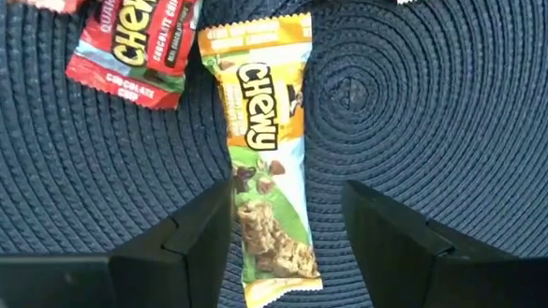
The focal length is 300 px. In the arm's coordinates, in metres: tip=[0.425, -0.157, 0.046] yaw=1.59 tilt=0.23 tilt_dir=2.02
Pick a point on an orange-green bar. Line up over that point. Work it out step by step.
Orange-green bar: at (262, 163)
Spot straight below the gripper: (279, 174)
Gap right in the picture ≈ -0.007 m
Gap up in the picture ≈ 0.005 m
Picture right, in the arm's axes = (cos(yaw), sin(yaw)) = (cos(1.59), sin(1.59)) = (-0.019, 1.000)
Picture up, in the arm's axes = (-sin(yaw), cos(yaw)) = (-1.000, -0.019)
Move = gap right × picture right + gap up × picture up = -0.007 × (-0.019, 1.000) + 0.005 × (-1.000, -0.019) = (-0.005, -0.007) m
Goal = tip + move = (0.425, -0.157) + (-0.005, -0.007) = (0.420, -0.164) m
Distance to move = √((-0.005)² + (-0.007)²) = 0.009 m
Lined up before the move (within 0.02 m)? 0.009 < 0.02, so yes
